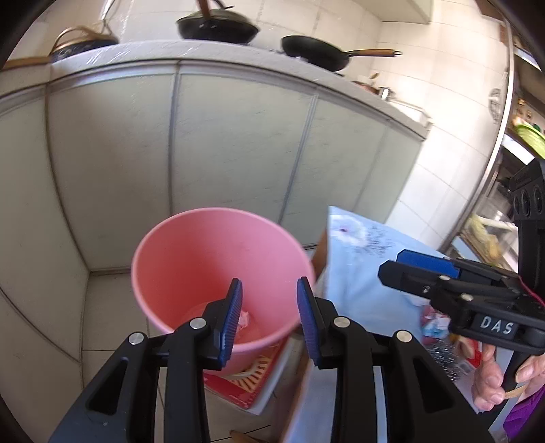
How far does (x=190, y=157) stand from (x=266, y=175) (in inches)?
9.73

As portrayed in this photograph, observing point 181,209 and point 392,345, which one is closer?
point 392,345

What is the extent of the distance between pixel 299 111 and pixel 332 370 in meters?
0.62

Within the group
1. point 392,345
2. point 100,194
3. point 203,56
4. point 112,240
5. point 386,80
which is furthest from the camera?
point 386,80

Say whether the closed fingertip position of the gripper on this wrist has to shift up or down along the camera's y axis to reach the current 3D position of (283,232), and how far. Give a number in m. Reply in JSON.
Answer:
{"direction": "up", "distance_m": 0.033}

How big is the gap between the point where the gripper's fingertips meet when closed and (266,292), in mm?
241

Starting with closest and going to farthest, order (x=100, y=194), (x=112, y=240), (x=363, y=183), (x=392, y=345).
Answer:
(x=392, y=345), (x=100, y=194), (x=112, y=240), (x=363, y=183)

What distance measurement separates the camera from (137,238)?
0.59 m

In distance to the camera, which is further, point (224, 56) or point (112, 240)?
point (112, 240)

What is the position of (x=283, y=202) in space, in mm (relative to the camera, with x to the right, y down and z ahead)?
(45, -101, 756)

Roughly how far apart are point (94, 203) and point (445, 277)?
0.73m

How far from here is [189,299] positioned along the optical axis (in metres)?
0.38

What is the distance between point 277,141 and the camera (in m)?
0.59

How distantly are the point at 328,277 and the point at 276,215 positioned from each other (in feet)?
1.77

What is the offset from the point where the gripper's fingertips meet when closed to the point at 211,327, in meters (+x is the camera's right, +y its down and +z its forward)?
(-0.025, 0.006, -0.052)

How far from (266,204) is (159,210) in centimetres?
36.0

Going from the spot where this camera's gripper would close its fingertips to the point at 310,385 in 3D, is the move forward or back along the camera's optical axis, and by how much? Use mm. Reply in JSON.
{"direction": "forward", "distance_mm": 19}

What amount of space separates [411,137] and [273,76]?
768 millimetres

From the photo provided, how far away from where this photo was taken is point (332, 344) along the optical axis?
70mm

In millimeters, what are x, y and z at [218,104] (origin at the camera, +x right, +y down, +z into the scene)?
(-136, -322, 452)

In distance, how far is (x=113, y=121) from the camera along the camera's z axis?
35.5 centimetres

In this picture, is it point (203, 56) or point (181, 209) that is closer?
point (203, 56)

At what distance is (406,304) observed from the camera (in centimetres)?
26.0

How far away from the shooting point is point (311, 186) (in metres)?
0.76

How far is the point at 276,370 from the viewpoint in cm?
36.7

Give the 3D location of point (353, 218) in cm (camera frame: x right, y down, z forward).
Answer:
(16.5, -2.5, 40.1)

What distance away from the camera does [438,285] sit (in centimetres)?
9.4
